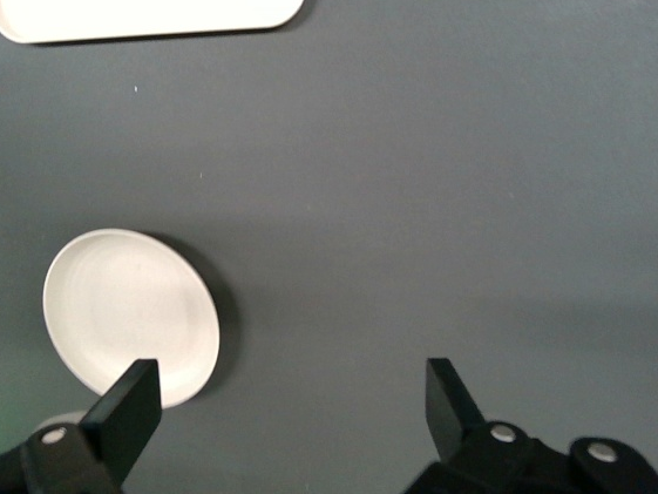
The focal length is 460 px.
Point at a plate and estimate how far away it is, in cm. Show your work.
Position in the image: (124, 300)
Edges: (44, 298), (219, 332)
Apparent span = √((219 - 44)² + (332 - 298)²) = 178 px
Physical span ≈ 19.1 cm
Depth = focal length · physical span / apparent span = 460 · 19.1 / 178 = 49.4 cm
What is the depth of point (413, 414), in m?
0.45
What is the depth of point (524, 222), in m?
0.39
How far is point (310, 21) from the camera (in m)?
0.38
